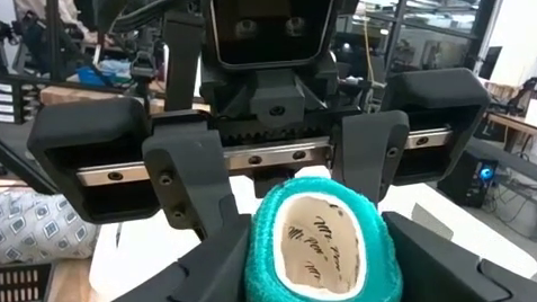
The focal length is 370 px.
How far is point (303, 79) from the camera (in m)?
0.160
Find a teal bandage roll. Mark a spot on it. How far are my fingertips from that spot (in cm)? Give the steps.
Where the fingertips would meet: at (325, 234), depth ≈ 10.9 cm
Teal bandage roll: at (322, 275), depth ≈ 10.9 cm
Ahead = object depth - fingertip depth = 10.9 - 10.9 = 0.0 cm
Right of the fingertips ≈ -0.1 cm
Down from the fingertips ≈ 1.2 cm
Distance = sqrt(ahead^2 + right^2 + down^2) = sqrt(0.0^2 + (-0.1)^2 + 1.2^2) = 1.2 cm
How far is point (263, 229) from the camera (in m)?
0.098
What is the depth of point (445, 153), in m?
0.178
